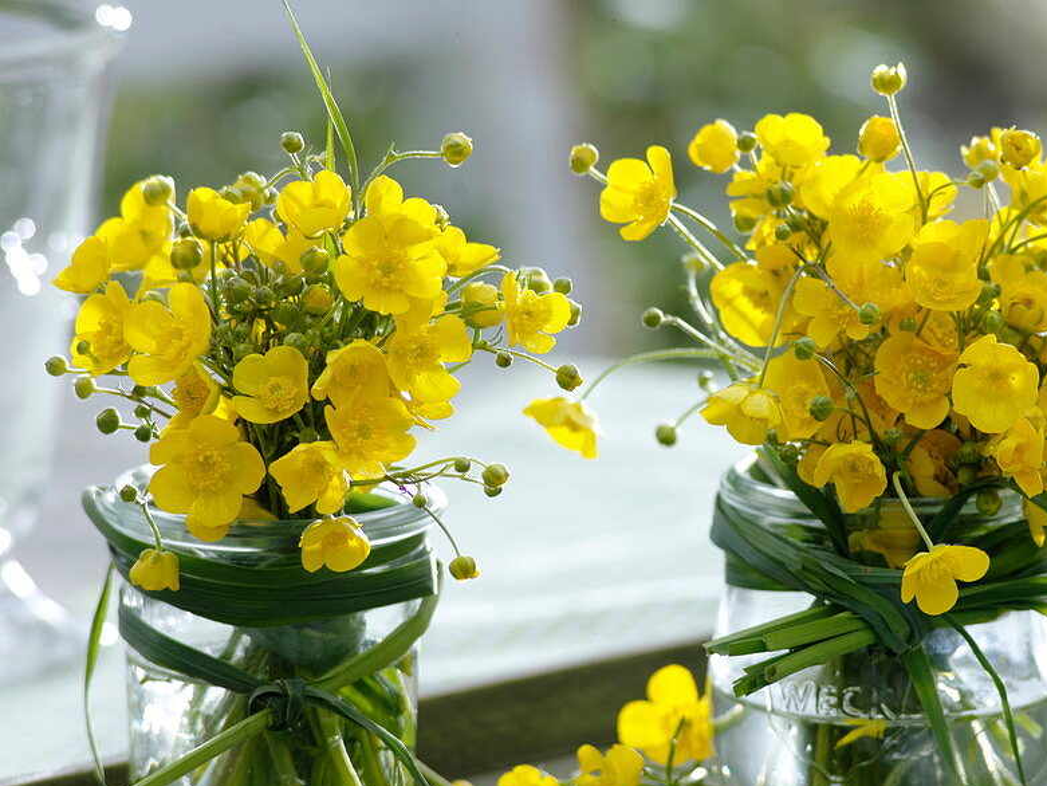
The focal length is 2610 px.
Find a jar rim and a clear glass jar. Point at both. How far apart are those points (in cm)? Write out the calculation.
Jar rim: at (266, 530), depth ≈ 52.3 cm
Clear glass jar: at (271, 778), depth ≈ 53.7 cm
Gap in the image plane ≈ 5.1 cm
Depth gap = 53.7 - 52.3 = 1.4 cm
Total distance = √(gap in the image plane² + depth gap²) = √(5.1² + 1.4²) = 5.3 cm
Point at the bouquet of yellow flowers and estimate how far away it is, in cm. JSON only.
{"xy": [284, 498], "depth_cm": 52.5}
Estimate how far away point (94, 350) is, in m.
0.51
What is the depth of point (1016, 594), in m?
0.55
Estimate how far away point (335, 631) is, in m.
0.54
